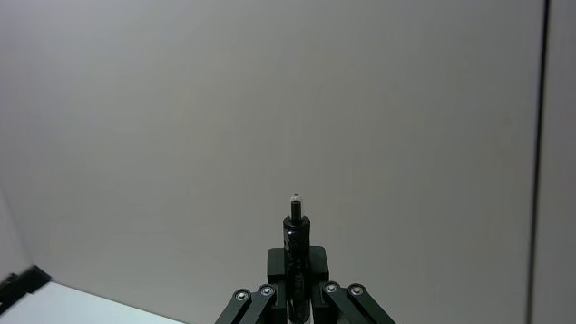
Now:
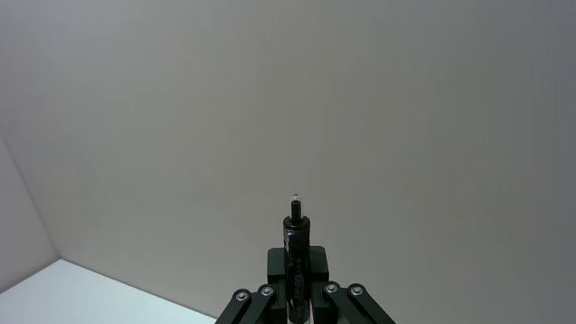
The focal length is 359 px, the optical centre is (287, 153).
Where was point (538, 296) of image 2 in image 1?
[421, 290]
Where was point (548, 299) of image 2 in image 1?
[427, 293]
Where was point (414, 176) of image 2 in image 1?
[341, 208]
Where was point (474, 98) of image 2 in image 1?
[376, 159]
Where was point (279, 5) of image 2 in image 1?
[251, 87]
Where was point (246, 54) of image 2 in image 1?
[225, 117]
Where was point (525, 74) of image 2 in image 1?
[404, 147]
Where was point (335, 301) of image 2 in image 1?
on the gripper
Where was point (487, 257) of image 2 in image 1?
[390, 265]
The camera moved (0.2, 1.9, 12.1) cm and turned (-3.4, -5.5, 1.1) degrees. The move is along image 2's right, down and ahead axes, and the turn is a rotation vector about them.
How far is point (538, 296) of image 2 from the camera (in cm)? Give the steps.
Match in image 1: (421, 290)
Lens distortion: small
With the camera's turn undone = (421, 290) rotated by (3.4, 5.5, -1.1) degrees = (461, 268)
Disparity in x = 461 - 538 = -77 px
Pixels from centre = 461 - 287 = 174 px
Depth = (focal length * move right - pixels from centre * move ahead) / disparity = (359 * 0.2 - 174 * 12.1) / (-77) = (71.8 - 2105.4) / (-77) = -2033.6 / (-77) = 26.4 cm
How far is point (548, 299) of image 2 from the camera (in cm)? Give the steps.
Match in image 1: (427, 293)
Lens distortion: small
With the camera's turn undone = (427, 293) rotated by (3.4, 5.5, -1.1) degrees = (467, 271)
Disparity in x = 467 - 548 = -81 px
Pixels from centre = 467 - 287 = 180 px
Depth = (focal length * move right - pixels from centre * move ahead) / disparity = (359 * 0.2 - 180 * 12.1) / (-81) = (71.8 - 2178) / (-81) = -2106.2 / (-81) = 26.0 cm
